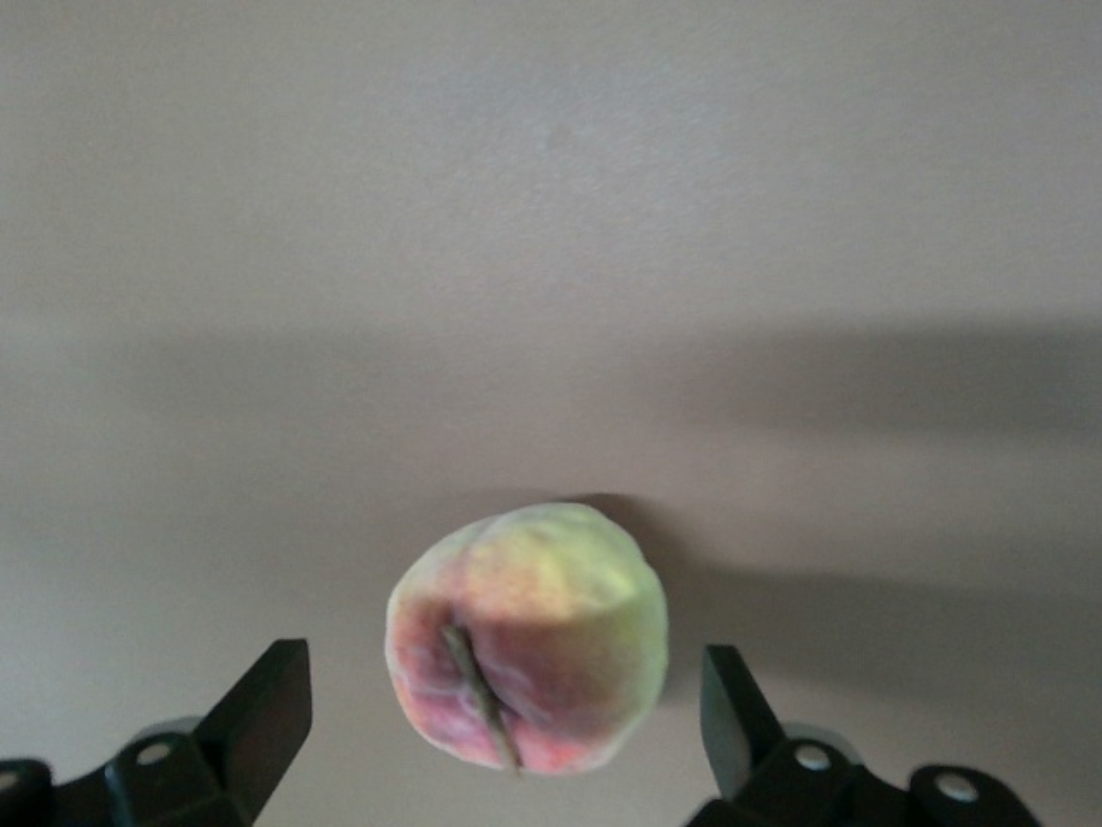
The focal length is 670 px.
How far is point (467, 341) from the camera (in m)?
0.222
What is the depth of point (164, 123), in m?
0.244
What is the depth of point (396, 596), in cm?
18.0
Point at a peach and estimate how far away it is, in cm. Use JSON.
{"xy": [529, 655], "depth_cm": 16.2}
